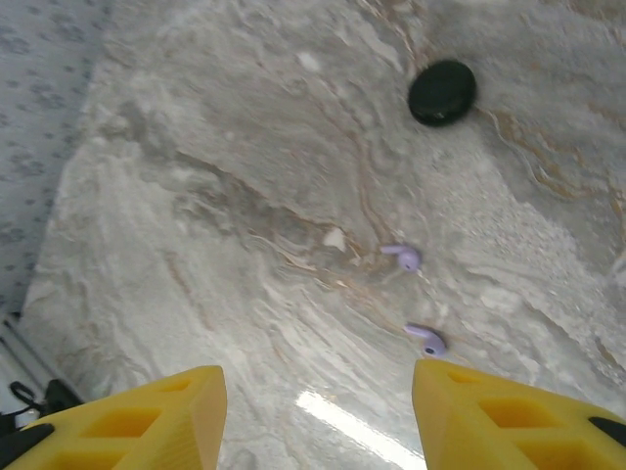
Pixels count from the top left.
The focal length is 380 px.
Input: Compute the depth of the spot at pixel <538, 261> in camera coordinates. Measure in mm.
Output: around 242 mm
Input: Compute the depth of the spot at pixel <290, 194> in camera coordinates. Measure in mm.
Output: around 357 mm
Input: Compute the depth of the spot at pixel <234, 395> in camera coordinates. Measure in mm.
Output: around 358 mm
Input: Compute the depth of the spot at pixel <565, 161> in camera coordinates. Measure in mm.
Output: around 242 mm
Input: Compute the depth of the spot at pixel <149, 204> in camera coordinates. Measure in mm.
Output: around 475 mm
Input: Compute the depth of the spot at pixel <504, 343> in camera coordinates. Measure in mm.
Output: around 246 mm
